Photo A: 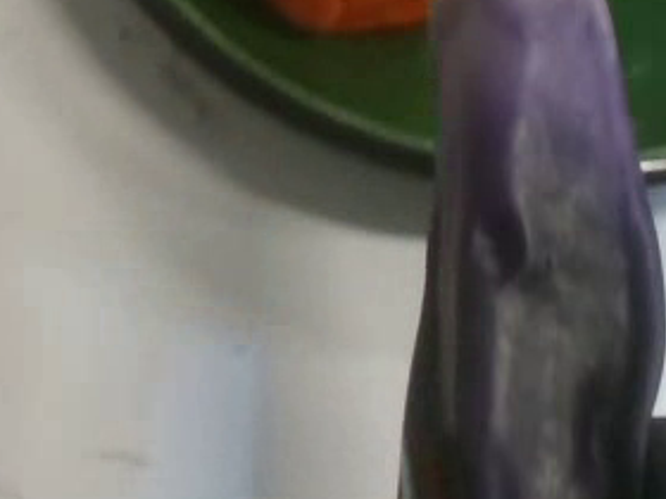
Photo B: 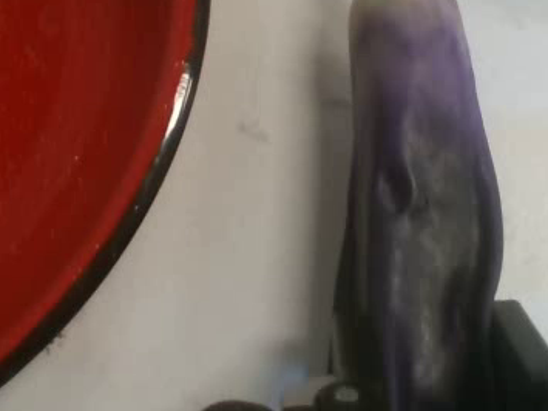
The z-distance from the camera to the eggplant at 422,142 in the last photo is 17 cm.
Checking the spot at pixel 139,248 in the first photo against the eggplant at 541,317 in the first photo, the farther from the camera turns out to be the spot at pixel 139,248 in the first photo.
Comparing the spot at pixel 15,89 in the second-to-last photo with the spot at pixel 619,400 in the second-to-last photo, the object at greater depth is the spot at pixel 15,89 in the second-to-last photo.
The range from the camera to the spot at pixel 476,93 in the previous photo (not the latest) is 17 cm.
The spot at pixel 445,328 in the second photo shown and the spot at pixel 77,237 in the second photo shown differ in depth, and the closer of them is the spot at pixel 445,328 in the second photo shown.
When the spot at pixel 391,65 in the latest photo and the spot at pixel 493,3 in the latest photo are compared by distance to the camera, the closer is the spot at pixel 391,65 in the latest photo.
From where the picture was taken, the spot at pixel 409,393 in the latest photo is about 16 cm away.
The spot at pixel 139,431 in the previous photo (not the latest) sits 30 cm from the camera.
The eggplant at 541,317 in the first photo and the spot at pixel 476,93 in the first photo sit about 3 cm from each other.
